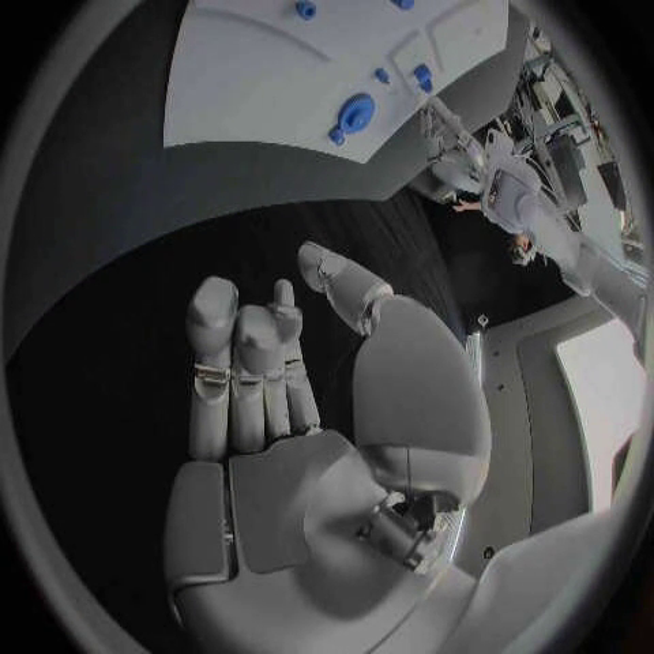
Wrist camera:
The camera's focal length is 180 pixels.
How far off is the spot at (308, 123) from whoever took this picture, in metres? 0.19
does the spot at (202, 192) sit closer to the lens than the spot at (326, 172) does yes
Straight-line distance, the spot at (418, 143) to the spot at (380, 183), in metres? 0.18
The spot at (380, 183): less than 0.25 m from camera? no
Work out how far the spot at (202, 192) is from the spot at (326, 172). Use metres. 0.25
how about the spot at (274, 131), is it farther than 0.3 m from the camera no
